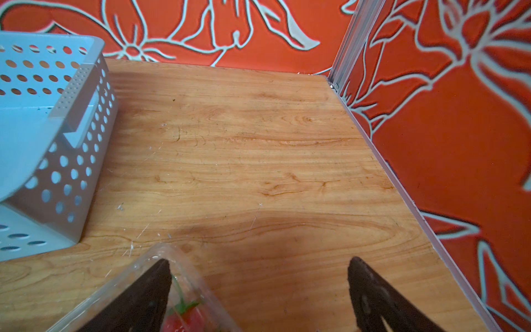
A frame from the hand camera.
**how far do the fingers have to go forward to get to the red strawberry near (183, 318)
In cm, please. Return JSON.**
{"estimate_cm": 1.3}

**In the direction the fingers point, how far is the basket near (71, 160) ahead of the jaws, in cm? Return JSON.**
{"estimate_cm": 7.7}

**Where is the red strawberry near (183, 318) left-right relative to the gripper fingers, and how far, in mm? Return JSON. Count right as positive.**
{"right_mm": -58}

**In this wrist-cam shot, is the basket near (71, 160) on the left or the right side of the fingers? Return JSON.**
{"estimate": "left"}

